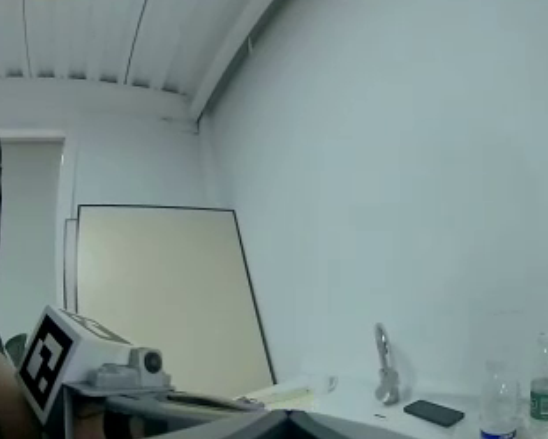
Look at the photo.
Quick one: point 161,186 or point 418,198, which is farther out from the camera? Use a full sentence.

From the camera's viewpoint, the farther of point 418,198 and point 161,186 is point 161,186.

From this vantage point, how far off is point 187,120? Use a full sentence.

Measured from the camera, point 187,120 is 2.27 m away.

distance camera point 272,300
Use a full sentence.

From the viewpoint of this photo, point 272,300 is 1.32 m away.

